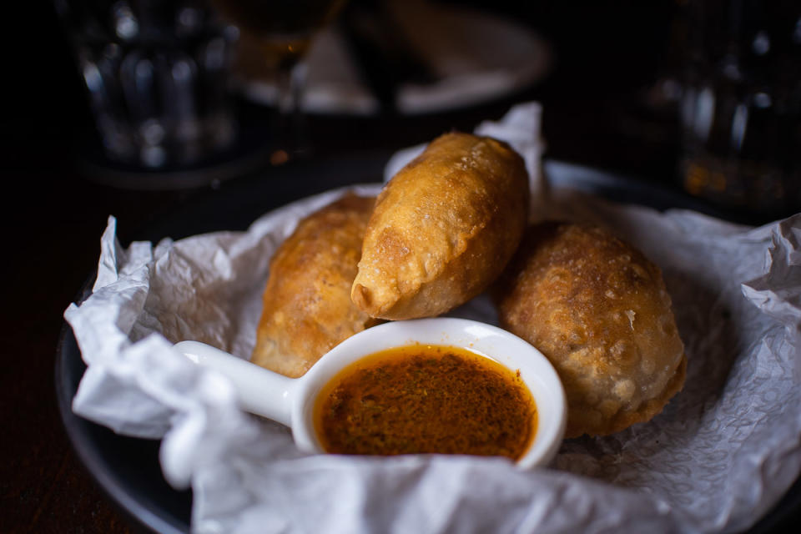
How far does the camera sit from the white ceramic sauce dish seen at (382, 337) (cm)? 33.0 cm
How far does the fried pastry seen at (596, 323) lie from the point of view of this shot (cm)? 32.1 cm
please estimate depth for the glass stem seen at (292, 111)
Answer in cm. 50.9 cm
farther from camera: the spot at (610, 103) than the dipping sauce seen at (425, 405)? yes
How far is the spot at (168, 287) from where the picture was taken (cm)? 35.0 cm
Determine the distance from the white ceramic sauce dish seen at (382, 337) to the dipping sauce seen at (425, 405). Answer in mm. 30 mm
